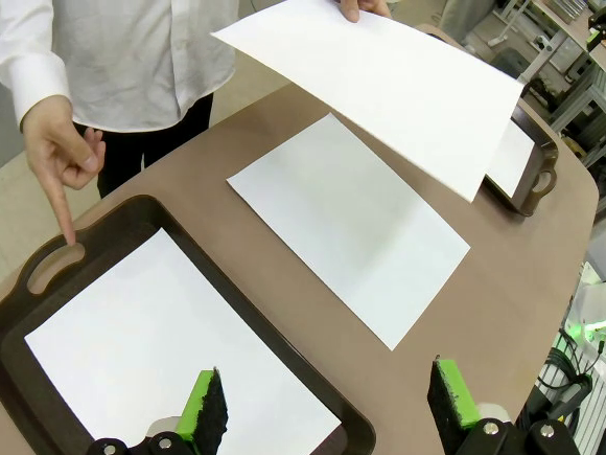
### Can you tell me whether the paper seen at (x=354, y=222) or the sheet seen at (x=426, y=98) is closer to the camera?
The nearer one is the sheet.

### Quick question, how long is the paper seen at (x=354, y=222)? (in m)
That's around 0.29 m.

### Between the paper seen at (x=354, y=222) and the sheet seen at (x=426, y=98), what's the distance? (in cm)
It comes to 20 cm.

